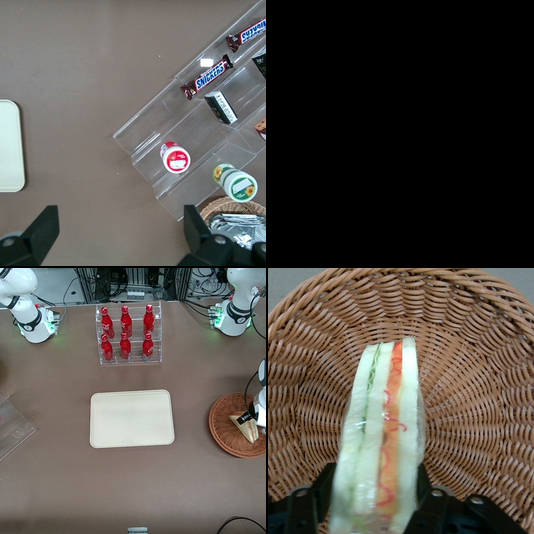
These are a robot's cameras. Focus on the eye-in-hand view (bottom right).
1. Which one is closer to the lens, the point at <350, 489> or the point at <404, 314>, in this image? Answer in a sentence.
The point at <350, 489> is closer to the camera.
2. If you measured straight from the sandwich at <380, 451> to the point at <307, 438> with a ruler, what would you get? Tell me briefly.
Somewhere around 13.4 cm.
3. Of the two, the point at <307, 438> and the sandwich at <380, 451>, which is closest to the camera? Tell me briefly.
The sandwich at <380, 451>, I think.
4. Compared with the point at <339, 499>, is the point at <483, 405> closer to the camera? Write 1 for yes and 0 for no.
0
5. Tell me the distance between the camera and the point at <300, 306>. Tell me briefly.
About 16.5 cm from the camera.
6. what depth is the point at <306, 330> at
Tell me briefly.
About 18.5 cm.
7. What distance is there between the point at <300, 306> and the point at <306, 330>? Answer in a sentence.
I get 2.4 cm.
8. Report the point-to-point distance between the point at <350, 489> and the point at <483, 405>. Answer in a sentence.
They're about 15.1 cm apart.
